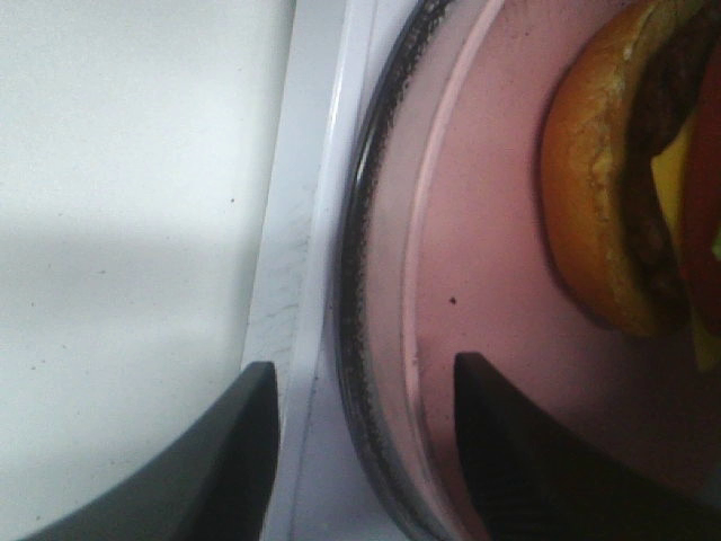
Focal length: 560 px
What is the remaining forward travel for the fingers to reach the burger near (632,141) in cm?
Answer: Approx. 4.1 cm
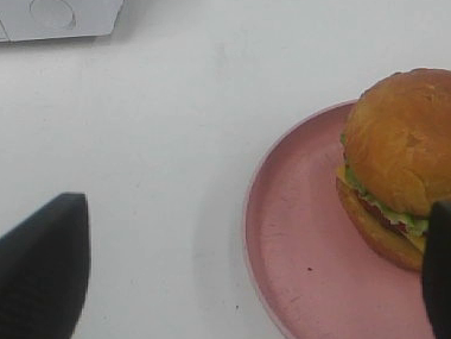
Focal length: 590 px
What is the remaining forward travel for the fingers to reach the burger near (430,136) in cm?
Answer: Approx. 18.8 cm
